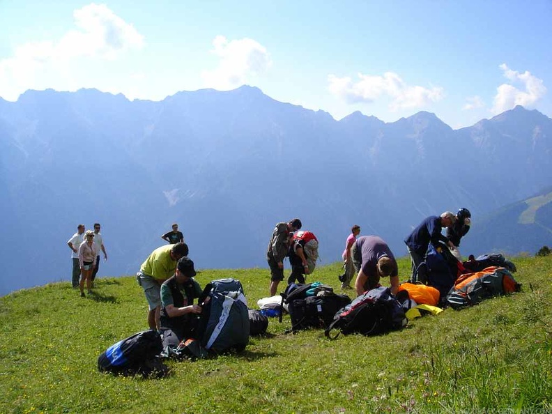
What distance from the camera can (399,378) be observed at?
534 cm

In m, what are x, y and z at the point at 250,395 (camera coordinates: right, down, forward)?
(-0.33, 2.48, 5.75)

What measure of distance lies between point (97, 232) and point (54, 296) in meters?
3.09

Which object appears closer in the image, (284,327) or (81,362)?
(81,362)

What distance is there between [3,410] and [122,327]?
589cm

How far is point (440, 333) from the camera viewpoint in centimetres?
724

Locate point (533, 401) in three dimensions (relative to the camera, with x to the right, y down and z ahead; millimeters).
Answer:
(2185, 1647, 3713)

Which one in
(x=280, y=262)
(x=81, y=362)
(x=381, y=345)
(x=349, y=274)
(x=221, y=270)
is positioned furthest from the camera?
(x=221, y=270)

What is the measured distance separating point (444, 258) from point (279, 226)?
14.9ft

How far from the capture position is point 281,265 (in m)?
12.6

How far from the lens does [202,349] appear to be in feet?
26.9

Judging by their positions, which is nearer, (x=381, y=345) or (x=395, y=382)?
(x=395, y=382)

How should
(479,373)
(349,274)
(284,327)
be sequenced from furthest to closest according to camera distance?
1. (349,274)
2. (284,327)
3. (479,373)

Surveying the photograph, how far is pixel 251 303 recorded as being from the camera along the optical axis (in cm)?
1376

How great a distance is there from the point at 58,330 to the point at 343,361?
30.1ft

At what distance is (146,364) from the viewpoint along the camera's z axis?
743cm

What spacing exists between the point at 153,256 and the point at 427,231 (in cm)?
661

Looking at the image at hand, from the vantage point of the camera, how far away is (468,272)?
1076 centimetres

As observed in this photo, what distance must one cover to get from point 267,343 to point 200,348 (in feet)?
5.30

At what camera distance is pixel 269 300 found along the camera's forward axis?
12125 mm

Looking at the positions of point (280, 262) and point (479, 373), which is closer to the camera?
point (479, 373)

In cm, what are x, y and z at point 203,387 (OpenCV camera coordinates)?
(-104, 257, 625)

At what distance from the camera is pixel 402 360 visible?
615 cm
